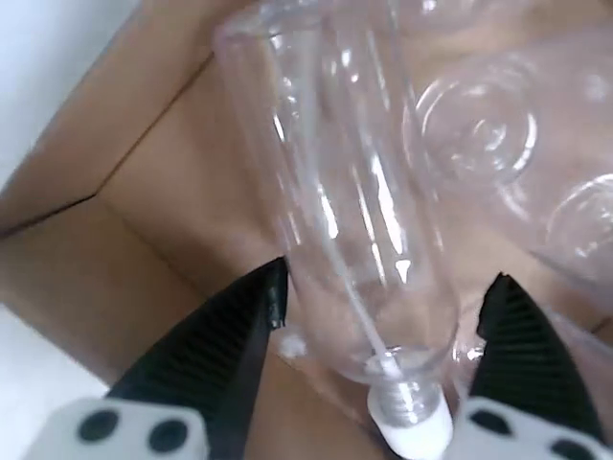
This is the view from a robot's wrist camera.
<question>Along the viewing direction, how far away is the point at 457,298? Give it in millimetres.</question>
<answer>157 mm</answer>
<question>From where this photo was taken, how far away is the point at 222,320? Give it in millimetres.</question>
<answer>108 mm</answer>
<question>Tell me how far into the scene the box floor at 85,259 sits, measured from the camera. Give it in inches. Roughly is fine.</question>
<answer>5 in</answer>
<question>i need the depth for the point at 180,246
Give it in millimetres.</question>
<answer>152 mm</answer>
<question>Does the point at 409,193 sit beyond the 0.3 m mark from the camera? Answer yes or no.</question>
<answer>no</answer>
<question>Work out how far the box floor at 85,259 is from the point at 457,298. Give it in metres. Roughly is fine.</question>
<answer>0.12 m</answer>
